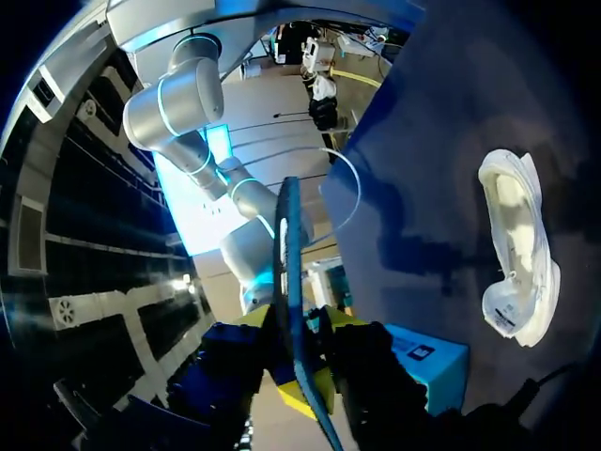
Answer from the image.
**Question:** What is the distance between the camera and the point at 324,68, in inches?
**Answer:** 66.9

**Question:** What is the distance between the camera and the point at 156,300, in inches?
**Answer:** 154.9

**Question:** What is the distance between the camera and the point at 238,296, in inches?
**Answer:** 80.2

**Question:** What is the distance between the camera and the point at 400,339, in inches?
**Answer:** 17.8

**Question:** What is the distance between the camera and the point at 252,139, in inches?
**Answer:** 83.7

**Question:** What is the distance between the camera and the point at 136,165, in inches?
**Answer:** 158.8

